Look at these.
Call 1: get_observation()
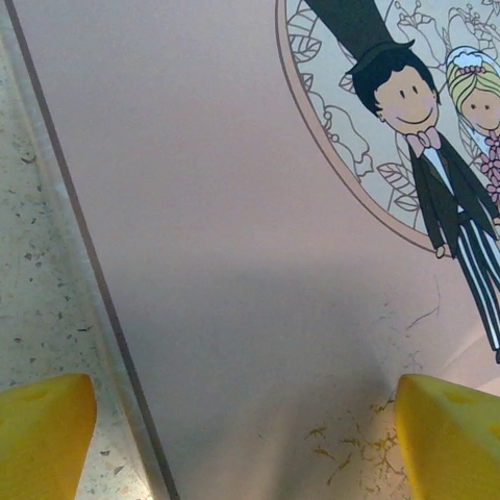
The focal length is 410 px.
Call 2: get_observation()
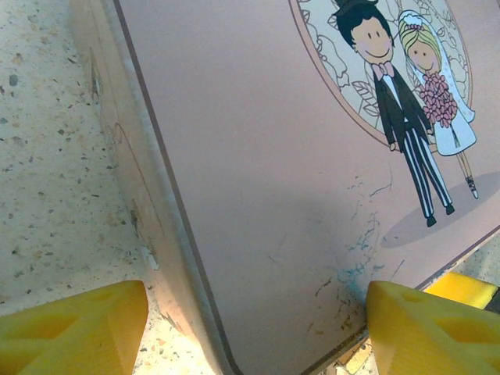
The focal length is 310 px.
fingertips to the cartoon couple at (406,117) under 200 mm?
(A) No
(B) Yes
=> (B)
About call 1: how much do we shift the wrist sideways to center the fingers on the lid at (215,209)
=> Left: 6 mm
